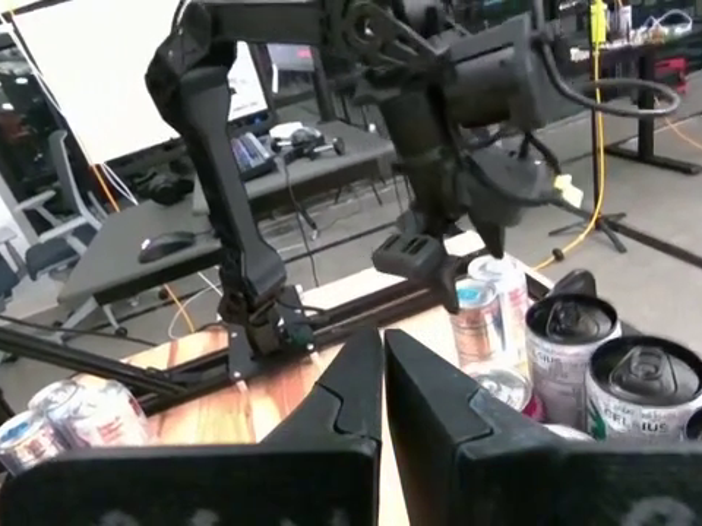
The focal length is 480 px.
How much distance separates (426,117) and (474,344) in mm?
251

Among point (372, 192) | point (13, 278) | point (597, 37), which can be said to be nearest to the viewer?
point (597, 37)

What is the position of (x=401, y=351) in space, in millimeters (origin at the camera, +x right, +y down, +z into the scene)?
(9, 17, 89)

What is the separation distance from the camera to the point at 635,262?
7.049ft

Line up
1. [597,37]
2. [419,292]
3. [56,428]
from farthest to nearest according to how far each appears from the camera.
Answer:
[597,37] > [419,292] > [56,428]

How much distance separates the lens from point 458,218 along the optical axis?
0.409 meters

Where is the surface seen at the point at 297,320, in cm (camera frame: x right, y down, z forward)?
(-7.8, 8.4, 69.2)

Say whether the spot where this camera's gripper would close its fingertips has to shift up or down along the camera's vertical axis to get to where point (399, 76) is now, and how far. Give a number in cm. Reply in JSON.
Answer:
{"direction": "up", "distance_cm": 16.0}

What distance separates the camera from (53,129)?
123.75 inches

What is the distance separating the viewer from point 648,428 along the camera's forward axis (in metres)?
0.232

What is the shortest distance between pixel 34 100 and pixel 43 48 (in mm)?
555

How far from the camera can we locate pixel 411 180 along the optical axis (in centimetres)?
40.6

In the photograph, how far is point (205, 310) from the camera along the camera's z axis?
9.014 ft

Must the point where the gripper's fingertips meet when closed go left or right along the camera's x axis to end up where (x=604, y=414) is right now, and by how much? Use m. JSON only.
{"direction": "right", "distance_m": 0.123}

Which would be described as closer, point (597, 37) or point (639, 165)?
point (597, 37)

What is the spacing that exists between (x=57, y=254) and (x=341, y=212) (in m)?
1.857

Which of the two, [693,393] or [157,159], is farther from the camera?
[157,159]

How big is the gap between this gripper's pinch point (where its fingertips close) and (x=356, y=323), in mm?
603

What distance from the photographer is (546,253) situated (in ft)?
7.902

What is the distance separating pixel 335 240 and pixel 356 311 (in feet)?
7.963

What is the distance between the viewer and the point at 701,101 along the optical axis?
3.727 m

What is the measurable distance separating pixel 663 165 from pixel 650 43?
0.799m

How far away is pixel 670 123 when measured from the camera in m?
3.508

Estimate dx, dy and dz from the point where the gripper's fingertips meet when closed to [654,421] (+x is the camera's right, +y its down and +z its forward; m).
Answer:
(0.138, 0.059, 0.120)

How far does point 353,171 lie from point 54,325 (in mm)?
2623

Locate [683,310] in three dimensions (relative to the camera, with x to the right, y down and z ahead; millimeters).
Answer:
(1263, 181, 1796)
